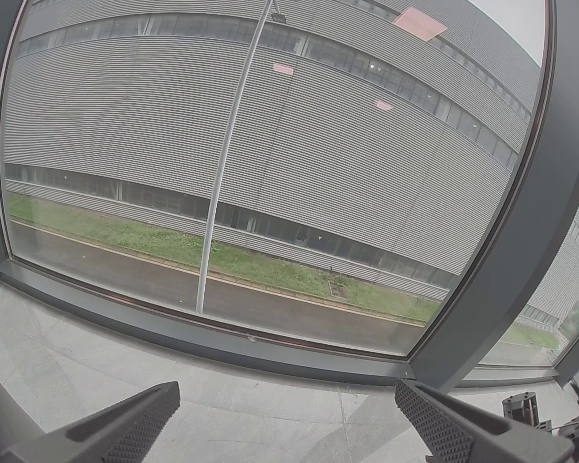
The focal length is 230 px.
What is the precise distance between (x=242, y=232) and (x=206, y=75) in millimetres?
328

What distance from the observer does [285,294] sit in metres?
0.54

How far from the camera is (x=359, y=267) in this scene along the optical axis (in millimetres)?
529

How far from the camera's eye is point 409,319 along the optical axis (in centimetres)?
57.9

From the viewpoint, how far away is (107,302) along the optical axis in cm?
47.4

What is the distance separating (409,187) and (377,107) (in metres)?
0.18

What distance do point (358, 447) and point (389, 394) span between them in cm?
20.9

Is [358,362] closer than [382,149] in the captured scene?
No

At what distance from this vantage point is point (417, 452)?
0.36m

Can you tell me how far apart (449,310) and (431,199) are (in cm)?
31.6

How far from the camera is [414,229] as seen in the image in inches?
19.77

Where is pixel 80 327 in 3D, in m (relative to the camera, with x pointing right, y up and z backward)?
(-0.522, -0.216, -0.413)

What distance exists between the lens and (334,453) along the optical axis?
336 mm

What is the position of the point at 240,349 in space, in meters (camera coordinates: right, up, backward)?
(-0.117, -0.275, -0.491)

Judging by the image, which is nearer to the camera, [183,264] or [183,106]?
[183,106]

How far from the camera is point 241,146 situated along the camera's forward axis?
44.5 centimetres

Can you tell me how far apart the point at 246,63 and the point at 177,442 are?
717 mm

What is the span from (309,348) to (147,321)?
0.42 metres

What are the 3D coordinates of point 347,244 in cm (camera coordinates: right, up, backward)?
(13.1, -2.8, -51.2)

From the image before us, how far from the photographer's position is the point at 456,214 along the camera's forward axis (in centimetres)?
49.0

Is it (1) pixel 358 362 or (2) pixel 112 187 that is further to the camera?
(1) pixel 358 362
